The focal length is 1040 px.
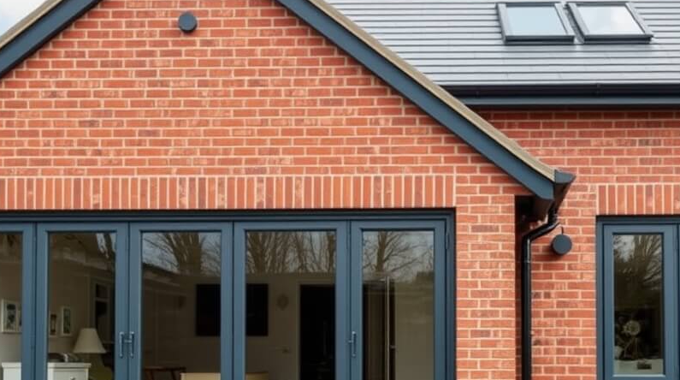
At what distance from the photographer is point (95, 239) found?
941 cm

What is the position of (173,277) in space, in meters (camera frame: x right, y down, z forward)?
(-1.48, 0.78, 9.31)

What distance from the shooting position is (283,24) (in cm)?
919

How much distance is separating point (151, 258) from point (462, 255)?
2.76 meters

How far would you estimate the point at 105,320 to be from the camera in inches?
367

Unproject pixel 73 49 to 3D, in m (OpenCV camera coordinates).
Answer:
(-2.33, -1.23, 9.33)

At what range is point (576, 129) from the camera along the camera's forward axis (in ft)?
33.0

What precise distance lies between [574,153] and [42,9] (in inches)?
198

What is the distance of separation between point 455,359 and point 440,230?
3.68 feet

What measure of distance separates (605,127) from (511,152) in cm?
177

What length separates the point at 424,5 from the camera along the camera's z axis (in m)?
12.9

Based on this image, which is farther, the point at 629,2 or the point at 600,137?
the point at 629,2

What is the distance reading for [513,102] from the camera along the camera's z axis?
9.92m

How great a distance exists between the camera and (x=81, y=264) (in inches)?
372

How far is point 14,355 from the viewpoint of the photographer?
943 centimetres

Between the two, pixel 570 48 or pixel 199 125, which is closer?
pixel 199 125

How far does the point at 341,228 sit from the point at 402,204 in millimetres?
606

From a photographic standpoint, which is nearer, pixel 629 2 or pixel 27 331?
pixel 27 331

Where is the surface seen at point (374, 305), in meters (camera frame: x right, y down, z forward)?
(0.30, 1.01, 9.12)

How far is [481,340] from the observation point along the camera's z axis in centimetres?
877

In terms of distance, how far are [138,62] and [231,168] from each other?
1.25 meters
